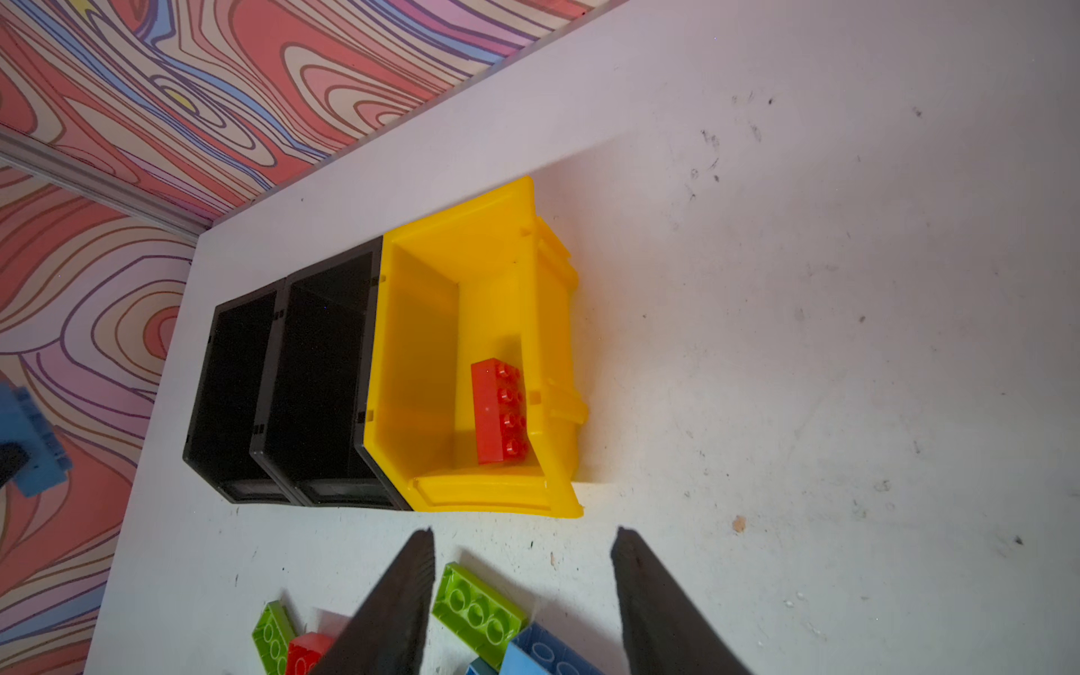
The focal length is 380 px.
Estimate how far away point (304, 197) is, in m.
0.52
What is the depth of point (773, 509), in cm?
19.2
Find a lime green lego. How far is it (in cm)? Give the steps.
Position in the image: (481, 617)
Edges: (458, 636), (493, 589)
Span in pixels = sqrt((493 - 458)^2 + (636 - 589)^2) = 59 px
Physical span: about 3.9 cm
Distance = focal length * physical span / span in pixels = 380 * 3.9 / 59 = 25.1 cm
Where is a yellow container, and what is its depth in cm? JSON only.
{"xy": [478, 277], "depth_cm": 31.3}
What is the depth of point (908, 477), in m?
0.17
